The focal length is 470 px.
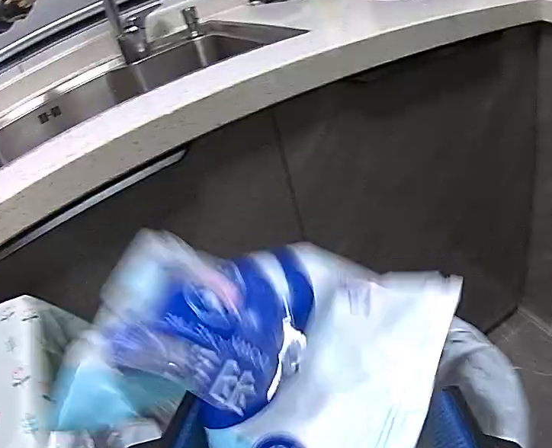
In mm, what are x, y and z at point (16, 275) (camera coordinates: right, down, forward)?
(-283, 47, 457)

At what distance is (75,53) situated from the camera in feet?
2.91

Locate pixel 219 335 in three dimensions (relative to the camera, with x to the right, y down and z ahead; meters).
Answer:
(-0.013, 0.025, 0.103)

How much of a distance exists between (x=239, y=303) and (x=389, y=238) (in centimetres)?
63.8

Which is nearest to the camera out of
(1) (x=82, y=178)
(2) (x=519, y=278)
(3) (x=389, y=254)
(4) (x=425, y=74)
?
(1) (x=82, y=178)

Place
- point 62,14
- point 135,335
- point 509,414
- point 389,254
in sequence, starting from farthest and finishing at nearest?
point 62,14, point 389,254, point 509,414, point 135,335

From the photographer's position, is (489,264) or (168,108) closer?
(168,108)

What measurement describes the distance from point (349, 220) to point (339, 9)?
0.36 metres

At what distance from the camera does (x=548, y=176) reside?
0.81 meters

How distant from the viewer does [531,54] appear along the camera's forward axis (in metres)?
0.69

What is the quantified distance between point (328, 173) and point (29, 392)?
442mm

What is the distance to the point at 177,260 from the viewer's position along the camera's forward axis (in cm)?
10.9

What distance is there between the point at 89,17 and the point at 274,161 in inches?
26.32

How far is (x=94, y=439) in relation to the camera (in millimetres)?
246

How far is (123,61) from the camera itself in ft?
2.86

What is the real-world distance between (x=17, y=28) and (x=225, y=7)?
0.46 meters

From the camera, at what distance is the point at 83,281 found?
1.661 ft

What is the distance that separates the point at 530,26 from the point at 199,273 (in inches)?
30.80

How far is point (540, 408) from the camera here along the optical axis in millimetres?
860

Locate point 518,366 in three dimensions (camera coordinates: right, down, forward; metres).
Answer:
(0.565, 0.324, 0.961)

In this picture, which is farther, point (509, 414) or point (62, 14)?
point (62, 14)

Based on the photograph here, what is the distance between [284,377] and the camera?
0.11m
